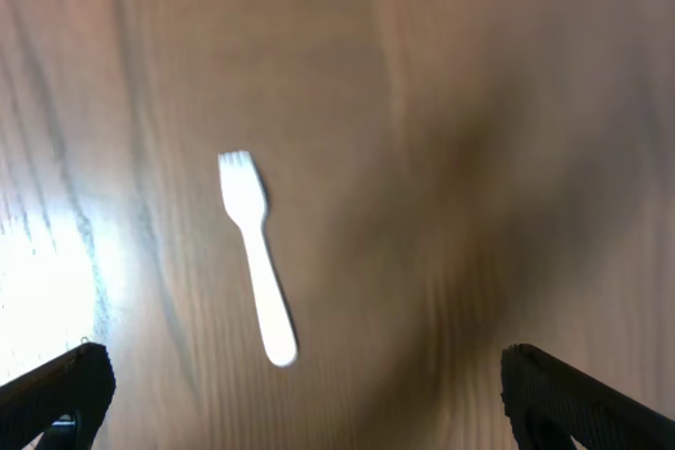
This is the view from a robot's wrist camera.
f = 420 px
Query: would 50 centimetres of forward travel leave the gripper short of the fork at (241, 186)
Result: no
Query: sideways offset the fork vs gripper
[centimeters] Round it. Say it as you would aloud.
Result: four centimetres left
